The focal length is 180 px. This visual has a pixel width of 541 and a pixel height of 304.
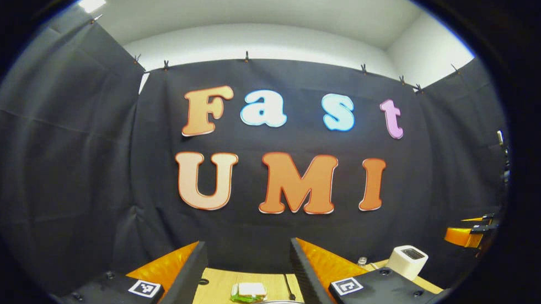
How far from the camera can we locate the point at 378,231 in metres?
0.775

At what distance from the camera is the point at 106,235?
1.351 ft

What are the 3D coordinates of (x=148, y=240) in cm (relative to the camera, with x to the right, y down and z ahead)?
(-65.0, 55.4, 67.4)

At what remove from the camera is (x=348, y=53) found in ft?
3.741

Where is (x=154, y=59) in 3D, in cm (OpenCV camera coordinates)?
(-85.7, -86.7, 97.8)

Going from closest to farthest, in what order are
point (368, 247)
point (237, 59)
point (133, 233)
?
point (133, 233)
point (368, 247)
point (237, 59)

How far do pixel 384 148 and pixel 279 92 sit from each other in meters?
0.679

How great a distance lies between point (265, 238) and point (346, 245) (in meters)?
0.450

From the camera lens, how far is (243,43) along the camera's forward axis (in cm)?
105.1

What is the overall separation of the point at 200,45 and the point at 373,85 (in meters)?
1.240

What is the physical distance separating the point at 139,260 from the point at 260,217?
73.4 centimetres

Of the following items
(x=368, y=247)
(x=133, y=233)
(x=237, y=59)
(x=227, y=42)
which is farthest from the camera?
(x=227, y=42)

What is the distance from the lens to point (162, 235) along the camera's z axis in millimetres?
736

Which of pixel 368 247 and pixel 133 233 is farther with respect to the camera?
pixel 368 247

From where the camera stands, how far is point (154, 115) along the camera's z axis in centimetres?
82.4

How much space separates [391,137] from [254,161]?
0.815 metres

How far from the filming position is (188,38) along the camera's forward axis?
103.3cm

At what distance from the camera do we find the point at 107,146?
53.4 cm

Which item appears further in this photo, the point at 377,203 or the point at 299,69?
the point at 299,69

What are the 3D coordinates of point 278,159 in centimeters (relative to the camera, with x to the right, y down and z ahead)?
(3.6, 3.9, 81.1)

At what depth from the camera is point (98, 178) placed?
0.456 meters

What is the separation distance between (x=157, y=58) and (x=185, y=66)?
15.82 inches

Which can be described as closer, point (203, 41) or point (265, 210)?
point (265, 210)
